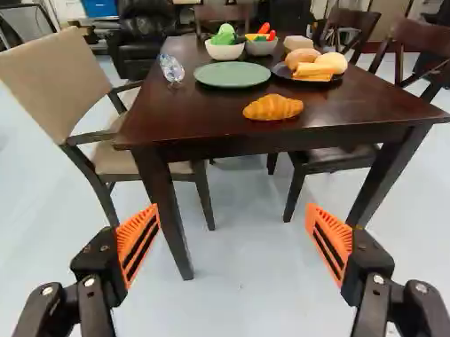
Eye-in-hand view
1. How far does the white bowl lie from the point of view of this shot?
roughly 837 mm
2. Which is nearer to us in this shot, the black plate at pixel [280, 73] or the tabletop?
the tabletop
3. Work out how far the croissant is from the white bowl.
roughly 499 mm
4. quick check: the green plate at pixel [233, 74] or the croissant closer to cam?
the croissant
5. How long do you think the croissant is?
roughly 141 mm
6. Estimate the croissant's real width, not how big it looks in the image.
roughly 62 mm
